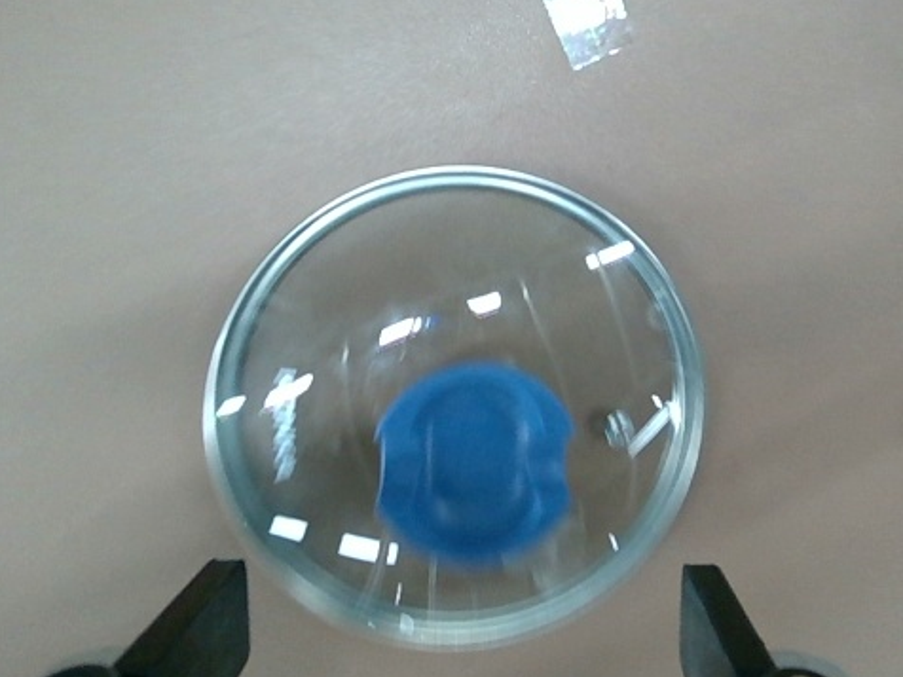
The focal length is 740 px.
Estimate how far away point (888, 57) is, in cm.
26.0
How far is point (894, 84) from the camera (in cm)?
26.2
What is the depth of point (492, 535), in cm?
21.1
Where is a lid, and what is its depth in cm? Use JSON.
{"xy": [456, 431], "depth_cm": 20.9}
